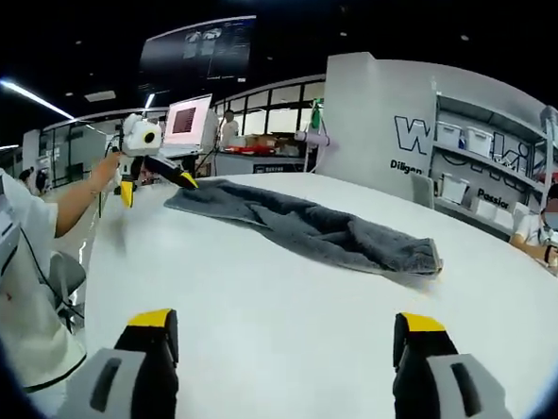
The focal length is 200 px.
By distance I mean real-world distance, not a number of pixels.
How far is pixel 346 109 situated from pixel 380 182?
3.825ft

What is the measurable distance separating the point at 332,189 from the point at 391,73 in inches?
97.58

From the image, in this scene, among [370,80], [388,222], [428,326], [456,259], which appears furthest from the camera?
[370,80]

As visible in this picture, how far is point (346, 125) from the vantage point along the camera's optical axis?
8.484 feet

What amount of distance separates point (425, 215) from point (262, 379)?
2.694ft

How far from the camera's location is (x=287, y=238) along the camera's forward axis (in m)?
0.34

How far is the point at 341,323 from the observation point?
182 mm

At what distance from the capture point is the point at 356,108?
2.43 metres

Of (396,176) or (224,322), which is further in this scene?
(396,176)

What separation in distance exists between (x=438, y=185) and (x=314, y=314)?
2.25 metres

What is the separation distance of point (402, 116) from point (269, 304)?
2.81m

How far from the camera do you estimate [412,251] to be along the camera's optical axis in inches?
10.01

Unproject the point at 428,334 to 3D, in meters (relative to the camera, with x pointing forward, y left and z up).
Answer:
(0.058, -0.068, -0.056)

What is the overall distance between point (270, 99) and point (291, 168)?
2725 mm

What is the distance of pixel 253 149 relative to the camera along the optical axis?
8.185 feet

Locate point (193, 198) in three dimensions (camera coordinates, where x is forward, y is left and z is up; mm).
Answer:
(505, 233, 31)

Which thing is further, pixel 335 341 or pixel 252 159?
pixel 252 159

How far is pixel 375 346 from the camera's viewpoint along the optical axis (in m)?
0.15

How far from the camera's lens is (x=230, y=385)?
10.7 cm

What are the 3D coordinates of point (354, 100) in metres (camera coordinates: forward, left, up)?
(2.407, -1.062, 1.584)

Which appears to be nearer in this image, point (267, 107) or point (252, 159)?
point (252, 159)

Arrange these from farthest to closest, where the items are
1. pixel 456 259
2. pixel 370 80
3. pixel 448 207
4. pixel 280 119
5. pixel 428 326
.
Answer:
pixel 280 119 → pixel 370 80 → pixel 448 207 → pixel 456 259 → pixel 428 326

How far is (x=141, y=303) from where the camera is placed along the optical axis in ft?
0.56
